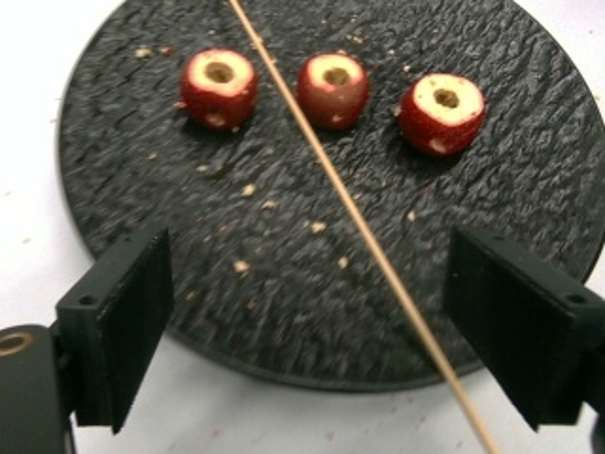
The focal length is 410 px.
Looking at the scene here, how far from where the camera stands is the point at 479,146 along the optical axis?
0.568 ft

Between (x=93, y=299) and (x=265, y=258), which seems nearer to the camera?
(x=93, y=299)

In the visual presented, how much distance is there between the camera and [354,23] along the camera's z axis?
19.5 centimetres

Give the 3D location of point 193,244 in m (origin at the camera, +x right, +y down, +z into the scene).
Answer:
(-0.038, 0.006, 0.138)

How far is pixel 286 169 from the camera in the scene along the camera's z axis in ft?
0.53

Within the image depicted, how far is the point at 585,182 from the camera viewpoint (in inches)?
6.27

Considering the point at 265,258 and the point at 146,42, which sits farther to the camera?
the point at 146,42

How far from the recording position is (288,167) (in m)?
0.16

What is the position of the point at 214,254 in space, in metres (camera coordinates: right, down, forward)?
(-0.030, 0.009, 0.138)

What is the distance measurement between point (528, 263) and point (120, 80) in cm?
15.5

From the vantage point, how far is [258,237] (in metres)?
0.15

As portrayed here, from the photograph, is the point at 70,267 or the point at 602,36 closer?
the point at 70,267

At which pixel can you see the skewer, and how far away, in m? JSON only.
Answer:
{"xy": [356, 224], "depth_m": 0.154}

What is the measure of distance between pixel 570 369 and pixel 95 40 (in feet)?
0.61

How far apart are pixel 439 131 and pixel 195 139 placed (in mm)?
93

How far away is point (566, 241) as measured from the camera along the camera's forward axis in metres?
0.15

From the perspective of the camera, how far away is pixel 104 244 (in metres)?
0.13

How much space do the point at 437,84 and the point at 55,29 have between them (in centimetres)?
18.1
